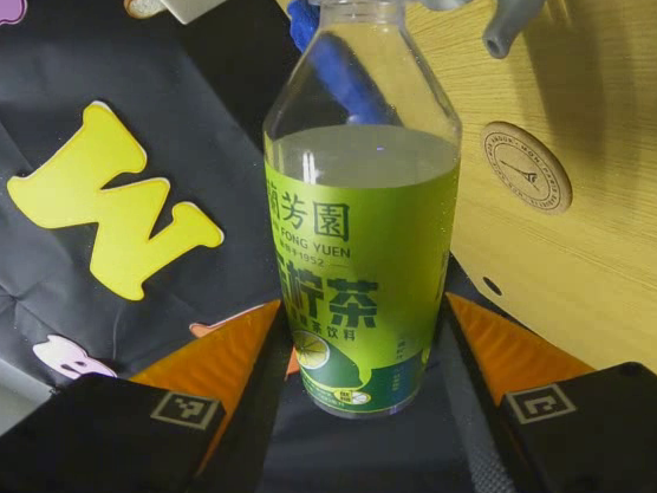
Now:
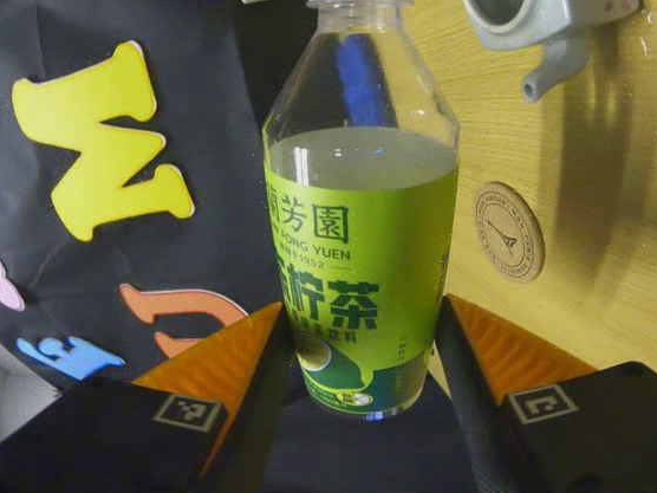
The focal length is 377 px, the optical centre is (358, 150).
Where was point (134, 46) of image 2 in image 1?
[99, 105]
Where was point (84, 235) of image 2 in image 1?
[136, 295]
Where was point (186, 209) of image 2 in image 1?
[215, 237]
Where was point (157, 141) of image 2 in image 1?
[162, 185]
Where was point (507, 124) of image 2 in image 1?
[488, 64]
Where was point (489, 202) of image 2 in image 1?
[496, 143]
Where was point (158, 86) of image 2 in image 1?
[140, 134]
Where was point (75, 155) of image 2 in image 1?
[93, 227]
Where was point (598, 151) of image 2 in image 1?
[588, 73]
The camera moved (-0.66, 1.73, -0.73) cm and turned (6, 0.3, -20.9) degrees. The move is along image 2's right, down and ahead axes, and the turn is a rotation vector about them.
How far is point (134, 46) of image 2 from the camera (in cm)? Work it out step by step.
In image 1: (99, 105)
Lens distortion: too large to triangulate
Depth ≈ 55.8 cm
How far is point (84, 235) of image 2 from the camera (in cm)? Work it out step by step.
In image 1: (136, 295)
Lens distortion: too large to triangulate
Depth ≈ 58.2 cm
